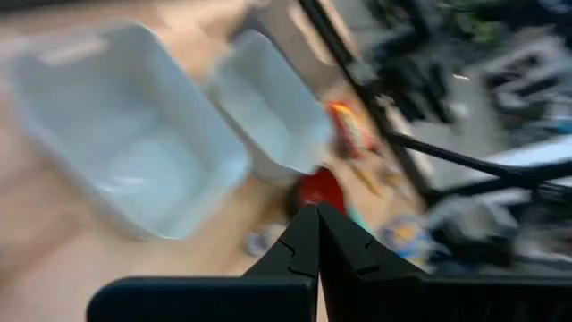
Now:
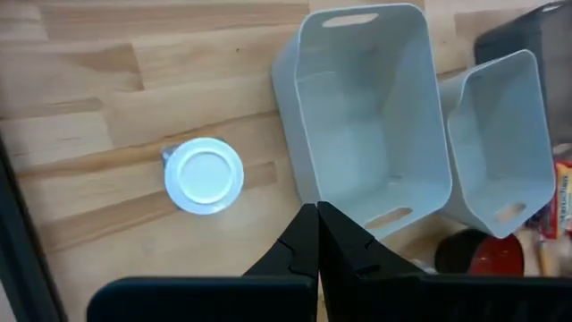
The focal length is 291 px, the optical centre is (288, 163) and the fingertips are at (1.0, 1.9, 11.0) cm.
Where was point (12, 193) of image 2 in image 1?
out of view
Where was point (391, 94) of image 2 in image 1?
[165, 104]
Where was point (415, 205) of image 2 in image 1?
[224, 183]
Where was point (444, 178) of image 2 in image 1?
[235, 148]
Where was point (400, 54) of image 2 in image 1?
[149, 67]
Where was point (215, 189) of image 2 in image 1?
out of view
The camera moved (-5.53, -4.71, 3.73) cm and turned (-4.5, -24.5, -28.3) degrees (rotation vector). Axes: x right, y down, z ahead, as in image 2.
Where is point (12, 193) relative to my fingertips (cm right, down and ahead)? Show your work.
Same point in image 1: out of view, so can't triangulate
Depth by eye ≈ 20.8 cm
Right of the camera ≈ -20.0 cm
Down from the camera ≈ 2.2 cm
From the fingertips = (right, down, depth) - fingertips = (-20.0, 2.2, 20.8) - (1.0, 1.9, 11.0) = (-21.0, 0.3, 9.8) cm
If I closed now, would that point be between the fingertips? no
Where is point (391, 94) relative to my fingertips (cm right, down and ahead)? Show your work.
Same point in image 1: (165, 104)
Lens distortion: small
Corrected for the turn = (165, 104) rotated by (4.5, 24.5, 28.3) degrees = (336, 64)
Shift in x = 336 - 391 = -55 px
Pixels from centre = 336 - 288 = 48 px
Depth = (focal length * move right - pixels from centre * move ahead) / shift = (291 * (-5.53) - 48 * 3.73) / (-55) = (-1609.23 - 179.04) / (-55) = -1788.27 / (-55) = 32.5 cm
Right of the camera = (x - centre x) * depth / focal length = (391 - 288) * 32.5 / 291 = 11.5 cm
Down from the camera = (y - centre y) * depth / focal length = (94 - 163) * 32.5 / 291 = -7.7 cm
From the fingertips = (right, down, depth) - fingertips = (11.5, -7.7, 32.5) - (1.0, 1.9, 11.0) = (10.5, -9.6, 21.5) cm
If I closed now, would that point be between the fingertips? no
